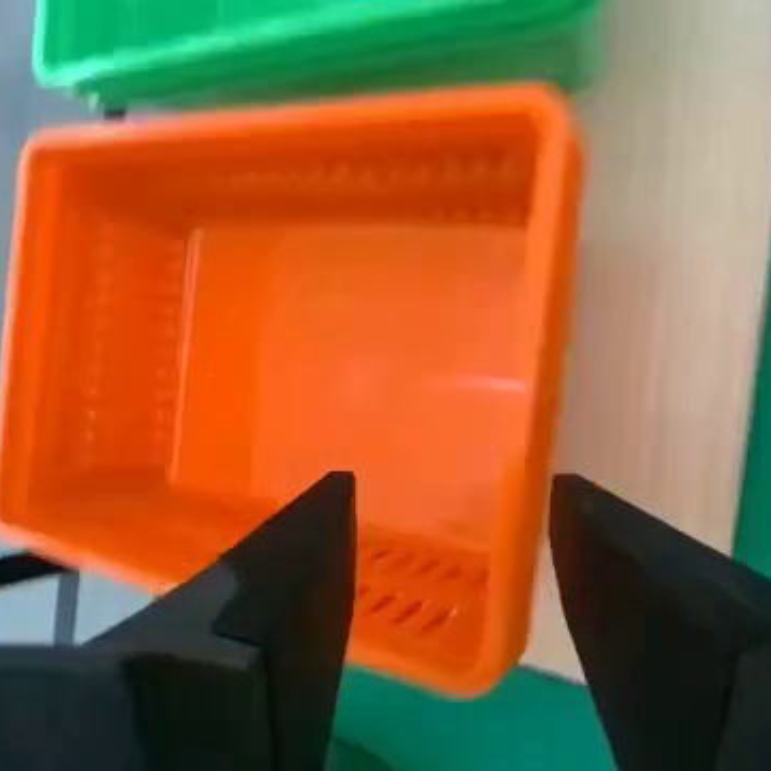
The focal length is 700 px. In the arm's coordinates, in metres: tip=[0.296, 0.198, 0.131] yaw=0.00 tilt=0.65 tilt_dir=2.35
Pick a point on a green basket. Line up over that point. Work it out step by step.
Green basket: pixel (200, 52)
Spot straight below the gripper: (533, 500)
Error right in the picture ≈ -0.080 m
Error up in the picture ≈ 0.113 m
Picture right, in the arm's axes = (cos(yaw), sin(yaw)) = (cos(0.00), sin(0.00)) = (1.000, 0.000)
Picture up, in the arm's axes = (-sin(yaw), cos(yaw)) = (0.000, 1.000)
Move = error right × picture right + error up × picture up = -0.080 × (1.000, 0.000) + 0.113 × (0.000, 1.000) = (-0.080, 0.113) m
Goal = tip + move = (0.296, 0.198) + (-0.080, 0.113) = (0.216, 0.311) m
Distance to move = √((-0.080)² + 0.113²) = 0.138 m
Lined up already (within 0.02 m)? 0.138 ≥ 0.02, so no
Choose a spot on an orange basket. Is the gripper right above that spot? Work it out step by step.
Orange basket: pixel (294, 264)
Spot straight below the gripper: (533, 500)
Error right in the picture ≈ -0.099 m
Error up in the picture ≈ 0.077 m
Picture right, in the arm's axes = (cos(yaw), sin(yaw)) = (cos(0.00), sin(0.00)) = (1.000, 0.000)
Picture up, in the arm's axes = (-sin(yaw), cos(yaw)) = (0.000, 1.000)
Move = error right × picture right + error up × picture up = -0.099 × (1.000, 0.000) + 0.077 × (0.000, 1.000) = (-0.099, 0.077) m
Goal = tip + move = (0.296, 0.198) + (-0.099, 0.077) = (0.197, 0.275) m
Distance to move = √((-0.099)² + 0.077²) = 0.125 m
Lined up (within 0.02 m)? 0.125 ≥ 0.02, so no
